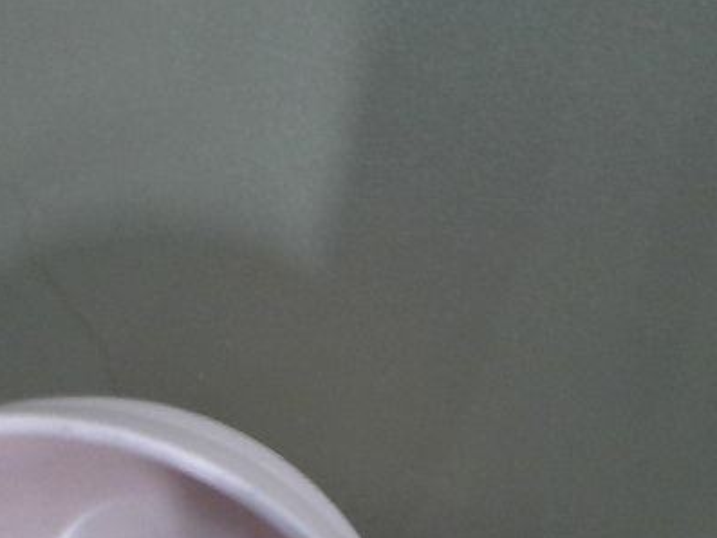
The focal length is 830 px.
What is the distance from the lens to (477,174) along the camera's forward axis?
0.169m

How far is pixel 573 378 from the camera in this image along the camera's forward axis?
174 millimetres

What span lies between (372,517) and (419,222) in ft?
0.211

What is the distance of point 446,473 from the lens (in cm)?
17.9

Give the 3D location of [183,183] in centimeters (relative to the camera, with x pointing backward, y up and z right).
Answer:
(-17.4, 1.8, -3.7)

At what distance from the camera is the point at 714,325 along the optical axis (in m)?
0.171

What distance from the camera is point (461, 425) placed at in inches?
7.00

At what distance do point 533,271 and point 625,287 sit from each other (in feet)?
0.062

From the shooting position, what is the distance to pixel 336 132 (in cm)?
17.0

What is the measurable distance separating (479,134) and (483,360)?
4.7cm

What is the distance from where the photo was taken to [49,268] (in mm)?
179

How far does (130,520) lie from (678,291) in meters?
0.125

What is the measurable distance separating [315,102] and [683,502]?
0.114 meters

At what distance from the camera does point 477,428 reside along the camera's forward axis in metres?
0.177

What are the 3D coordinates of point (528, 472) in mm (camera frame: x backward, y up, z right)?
(-178, -43, 36)

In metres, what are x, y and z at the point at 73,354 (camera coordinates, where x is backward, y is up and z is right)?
(-0.182, -0.018, -0.062)

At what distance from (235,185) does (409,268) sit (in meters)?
0.040

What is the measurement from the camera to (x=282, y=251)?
6.89 inches
